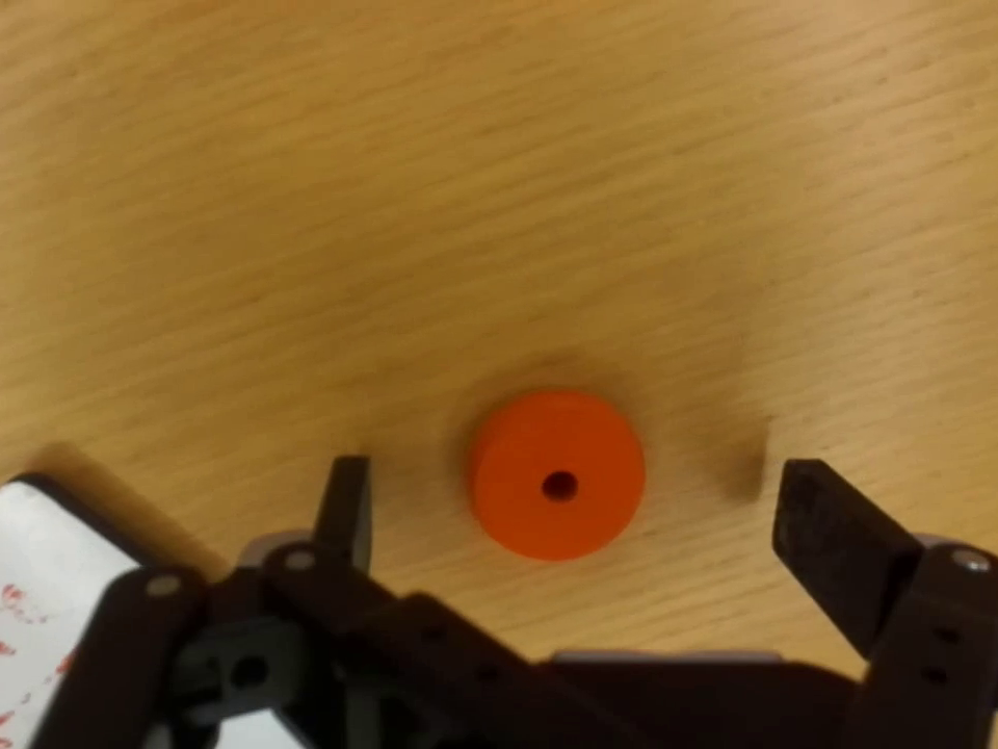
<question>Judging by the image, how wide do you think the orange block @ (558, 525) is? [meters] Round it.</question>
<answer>about 0.04 m</answer>
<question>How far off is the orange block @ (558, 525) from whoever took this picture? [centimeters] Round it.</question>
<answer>about 16 cm</answer>
